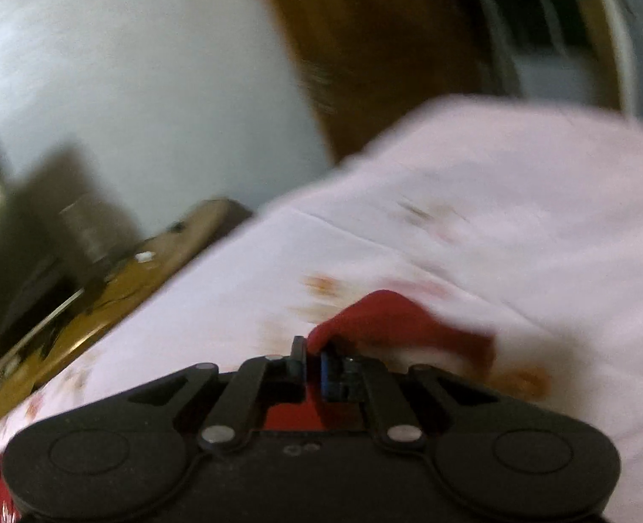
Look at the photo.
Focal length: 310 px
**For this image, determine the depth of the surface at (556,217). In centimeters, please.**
about 24.4 cm

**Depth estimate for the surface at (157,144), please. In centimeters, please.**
about 92.4 cm

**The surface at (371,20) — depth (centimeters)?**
about 96.6 cm

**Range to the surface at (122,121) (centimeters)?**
about 83.4 cm

